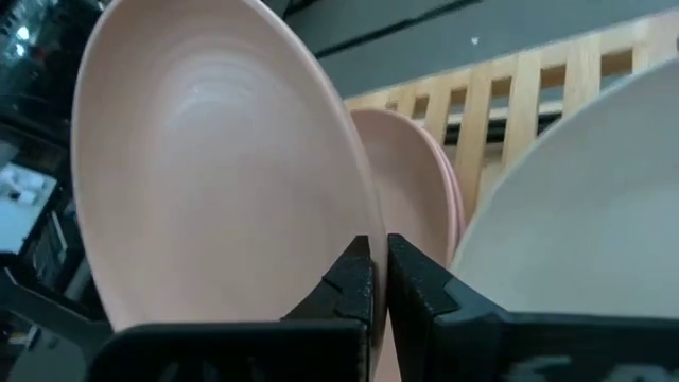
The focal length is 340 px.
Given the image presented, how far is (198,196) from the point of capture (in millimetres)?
161

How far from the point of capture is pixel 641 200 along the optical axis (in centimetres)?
13.4

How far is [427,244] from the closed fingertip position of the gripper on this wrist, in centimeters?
7.4

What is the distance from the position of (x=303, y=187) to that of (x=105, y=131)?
113mm

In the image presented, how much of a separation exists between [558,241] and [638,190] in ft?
0.115

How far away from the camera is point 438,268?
8.0 centimetres

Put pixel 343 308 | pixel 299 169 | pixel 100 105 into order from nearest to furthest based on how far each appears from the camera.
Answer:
pixel 343 308
pixel 299 169
pixel 100 105

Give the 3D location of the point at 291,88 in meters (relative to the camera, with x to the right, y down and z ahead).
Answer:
(-0.018, -0.036, 0.117)

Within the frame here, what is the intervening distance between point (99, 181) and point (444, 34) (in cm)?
167.0

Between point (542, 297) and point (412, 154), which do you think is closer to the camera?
point (542, 297)

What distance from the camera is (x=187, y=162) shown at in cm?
16.1

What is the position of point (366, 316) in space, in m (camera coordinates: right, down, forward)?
(0.004, 0.022, 0.060)

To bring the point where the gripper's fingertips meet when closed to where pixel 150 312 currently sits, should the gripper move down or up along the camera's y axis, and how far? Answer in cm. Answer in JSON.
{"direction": "down", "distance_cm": 4.1}

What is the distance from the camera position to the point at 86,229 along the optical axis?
0.173 meters

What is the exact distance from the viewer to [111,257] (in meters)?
0.174

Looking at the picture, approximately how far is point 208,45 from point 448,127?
153 millimetres

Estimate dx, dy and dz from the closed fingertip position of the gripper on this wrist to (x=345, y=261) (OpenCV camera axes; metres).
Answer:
(-0.010, -0.002, -0.025)

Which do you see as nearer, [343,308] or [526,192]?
[343,308]

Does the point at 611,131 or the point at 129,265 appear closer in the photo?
the point at 611,131

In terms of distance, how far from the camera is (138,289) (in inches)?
6.80

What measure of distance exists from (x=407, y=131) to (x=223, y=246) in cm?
11.1

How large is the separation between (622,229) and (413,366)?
0.119 meters

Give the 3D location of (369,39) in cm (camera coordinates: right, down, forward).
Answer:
(14.3, -87.1, 195.3)

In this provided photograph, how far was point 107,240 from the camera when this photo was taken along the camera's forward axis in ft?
0.573

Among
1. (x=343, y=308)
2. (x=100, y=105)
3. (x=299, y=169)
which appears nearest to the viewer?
(x=343, y=308)

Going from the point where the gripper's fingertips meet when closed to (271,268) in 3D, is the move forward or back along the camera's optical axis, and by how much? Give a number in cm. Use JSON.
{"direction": "forward", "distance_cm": 3.4}

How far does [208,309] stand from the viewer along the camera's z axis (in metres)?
0.162
